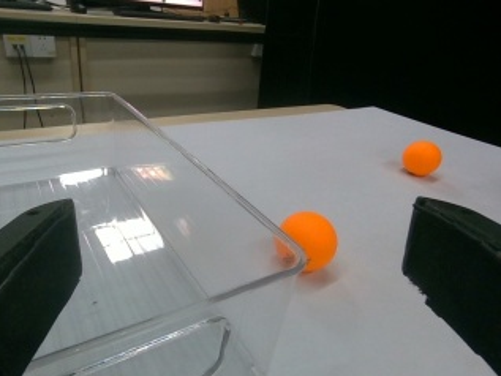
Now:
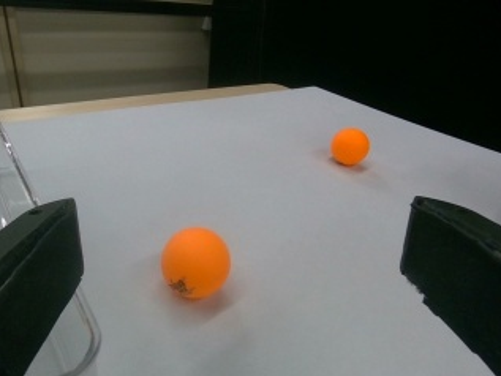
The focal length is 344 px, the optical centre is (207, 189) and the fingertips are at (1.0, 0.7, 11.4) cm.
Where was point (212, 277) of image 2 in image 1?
[324, 253]
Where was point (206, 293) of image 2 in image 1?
[316, 267]
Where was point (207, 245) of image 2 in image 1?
[319, 226]
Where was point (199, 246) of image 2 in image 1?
[313, 226]
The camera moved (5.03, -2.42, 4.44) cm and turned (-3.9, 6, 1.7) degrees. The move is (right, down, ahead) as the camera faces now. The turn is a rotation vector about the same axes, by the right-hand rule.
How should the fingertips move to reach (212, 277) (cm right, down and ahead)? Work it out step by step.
Same point in image 1: (324, 253)
Lens distortion: small
With the camera's turn undone = (324, 253) rotated by (3.9, -6, -1.7) degrees = (286, 225)
Shift in x = 286 - 212 = 74 px
Pixels from centre = 286 - 207 = 79 px
Depth = (focal length * move right - pixels from centre * move ahead) / shift = (344 * 5.03 - 79 * 4.44) / 74 = (1730.32 - 350.76) / 74 = 1379.56 / 74 = 18.6 cm
Right of the camera = (x - centre x) * depth / focal length = (212 - 207) * 18.6 / 344 = 0.3 cm
Down from the camera = (y - centre y) * depth / focal length = (277 - 189) * 18.6 / 344 = 4.8 cm
From the fingertips = (right, down, depth) - fingertips = (0.3, 4.8, 18.6) - (1.0, 0.7, 11.4) = (-0.7, 4.1, 7.2) cm
Between the fingers? no
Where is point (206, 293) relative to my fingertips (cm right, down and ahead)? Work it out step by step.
Same point in image 1: (316, 267)
Lens distortion: small
With the camera's turn undone = (316, 267) rotated by (3.9, -6, -1.7) degrees = (278, 238)
Shift in x = 278 - 206 = 72 px
Pixels from centre = 278 - 207 = 71 px
Depth = (focal length * move right - pixels from centre * move ahead) / shift = (344 * 5.03 - 71 * 4.44) / 72 = (1730.32 - 315.24) / 72 = 1415.08 / 72 = 19.7 cm
Right of the camera = (x - centre x) * depth / focal length = (206 - 207) * 19.7 / 344 = -0.1 cm
Down from the camera = (y - centre y) * depth / focal length = (293 - 189) * 19.7 / 344 = 6.0 cm
From the fingertips = (right, down, depth) - fingertips = (-0.1, 6.0, 19.7) - (1.0, 0.7, 11.4) = (-1.1, 5.3, 8.3) cm
Between the fingers? no
